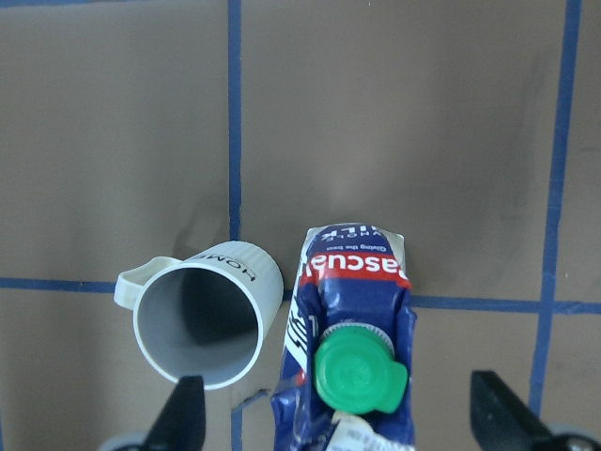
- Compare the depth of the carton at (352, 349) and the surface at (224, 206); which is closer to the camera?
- Looks like the carton at (352, 349).
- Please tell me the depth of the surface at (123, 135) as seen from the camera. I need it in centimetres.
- Maybe 36.0 cm.
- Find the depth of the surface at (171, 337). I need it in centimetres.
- Close to 30.6 cm.
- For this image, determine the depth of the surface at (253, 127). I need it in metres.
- 0.345 m from the camera.
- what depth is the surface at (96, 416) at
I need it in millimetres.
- The depth is 404 mm.
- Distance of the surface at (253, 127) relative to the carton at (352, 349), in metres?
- Somewhere around 0.226 m.
